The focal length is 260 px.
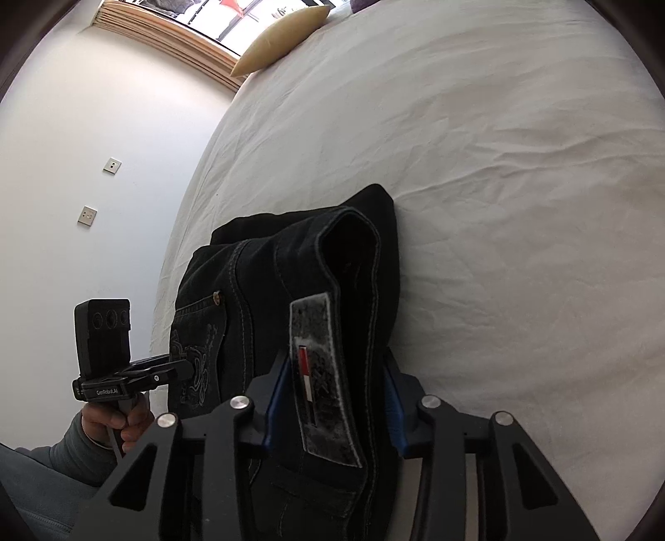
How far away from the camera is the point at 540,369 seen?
0.067m

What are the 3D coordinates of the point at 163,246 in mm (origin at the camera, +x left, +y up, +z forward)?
(917, 223, 1142)

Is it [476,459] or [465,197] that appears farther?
[465,197]

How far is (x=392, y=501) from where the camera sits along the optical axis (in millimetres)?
83

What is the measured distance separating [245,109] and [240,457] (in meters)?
0.690

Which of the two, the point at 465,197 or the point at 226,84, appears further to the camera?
the point at 226,84

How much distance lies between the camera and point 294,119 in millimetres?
267

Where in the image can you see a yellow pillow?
(282, 29)

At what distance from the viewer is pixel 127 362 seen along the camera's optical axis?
23.9 cm

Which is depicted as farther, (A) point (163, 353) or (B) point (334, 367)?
(A) point (163, 353)

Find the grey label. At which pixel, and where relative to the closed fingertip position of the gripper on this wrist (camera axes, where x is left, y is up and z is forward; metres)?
(320, 374), offset (0.006, 0.002, -0.032)

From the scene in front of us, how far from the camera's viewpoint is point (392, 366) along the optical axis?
0.315 feet

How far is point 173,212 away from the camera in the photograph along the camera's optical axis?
1215 mm

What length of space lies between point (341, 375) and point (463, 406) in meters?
0.051

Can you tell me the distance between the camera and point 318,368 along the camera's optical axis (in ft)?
0.320

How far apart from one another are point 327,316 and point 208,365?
0.143 m

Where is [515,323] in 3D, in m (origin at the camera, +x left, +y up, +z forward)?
(-0.070, -0.014, 0.079)

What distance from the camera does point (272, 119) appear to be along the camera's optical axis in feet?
1.065
